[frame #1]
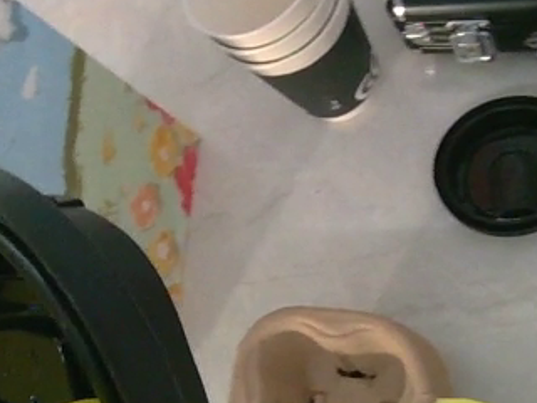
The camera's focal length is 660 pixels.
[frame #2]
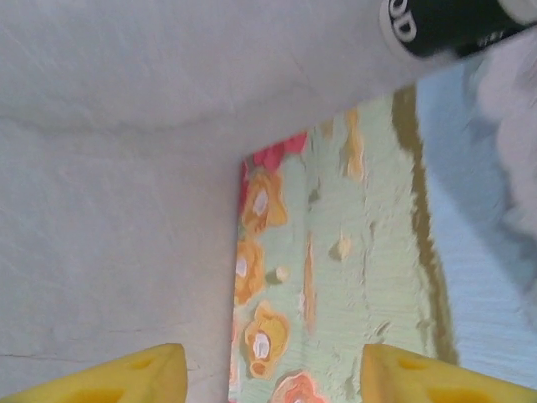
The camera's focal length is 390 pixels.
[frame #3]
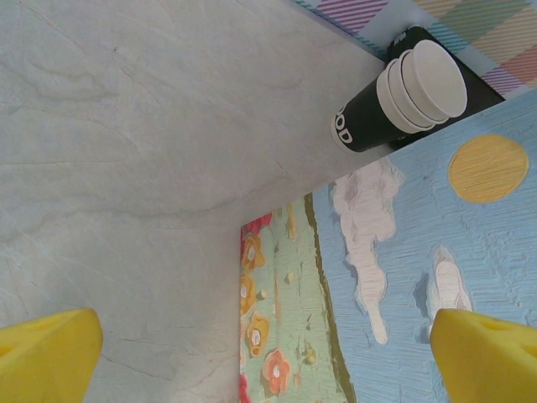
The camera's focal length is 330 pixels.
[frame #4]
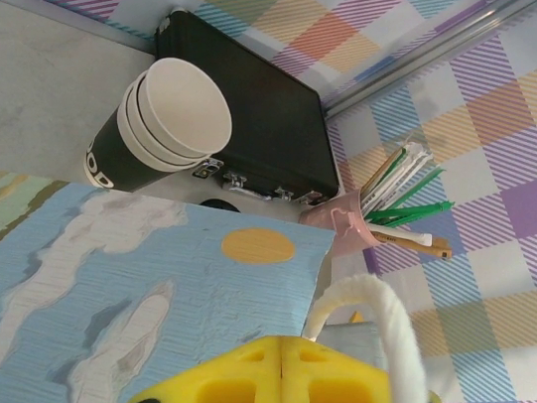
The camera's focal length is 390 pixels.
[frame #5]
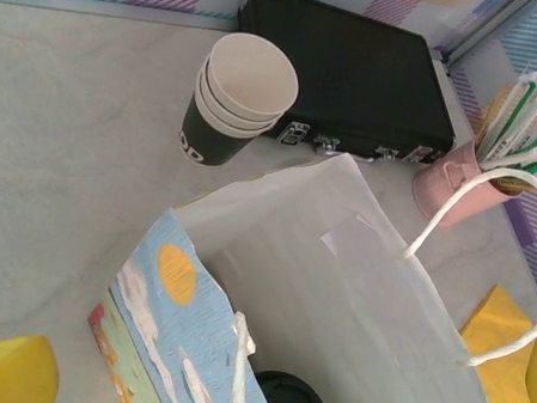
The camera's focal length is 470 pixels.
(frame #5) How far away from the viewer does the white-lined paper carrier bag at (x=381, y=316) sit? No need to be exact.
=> approximately 29 centimetres
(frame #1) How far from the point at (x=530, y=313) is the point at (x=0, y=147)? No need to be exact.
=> approximately 31 centimetres
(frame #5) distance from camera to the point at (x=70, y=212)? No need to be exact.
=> approximately 45 centimetres
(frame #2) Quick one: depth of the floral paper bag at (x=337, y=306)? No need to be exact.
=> approximately 16 centimetres
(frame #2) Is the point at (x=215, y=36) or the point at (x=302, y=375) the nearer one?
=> the point at (x=302, y=375)
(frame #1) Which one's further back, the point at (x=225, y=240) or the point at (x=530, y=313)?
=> the point at (x=225, y=240)
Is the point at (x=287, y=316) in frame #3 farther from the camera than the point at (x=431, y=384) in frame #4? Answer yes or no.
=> no
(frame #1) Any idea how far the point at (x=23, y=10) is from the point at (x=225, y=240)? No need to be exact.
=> approximately 21 centimetres
